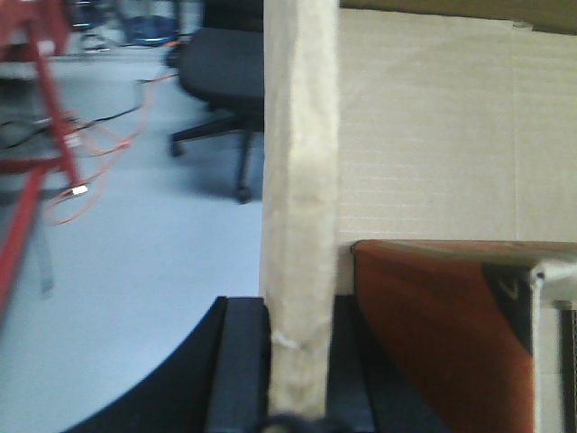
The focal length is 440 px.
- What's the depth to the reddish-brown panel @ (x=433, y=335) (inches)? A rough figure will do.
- 5 inches
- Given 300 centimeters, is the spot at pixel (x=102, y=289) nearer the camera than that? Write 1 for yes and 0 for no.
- 1
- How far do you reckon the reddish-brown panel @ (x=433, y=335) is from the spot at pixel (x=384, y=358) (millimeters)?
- 55 millimeters
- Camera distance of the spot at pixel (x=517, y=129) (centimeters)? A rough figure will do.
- 29 centimeters
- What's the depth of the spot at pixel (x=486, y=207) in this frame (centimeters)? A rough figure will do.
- 28 centimeters
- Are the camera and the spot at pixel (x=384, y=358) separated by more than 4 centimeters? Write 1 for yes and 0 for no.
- 1
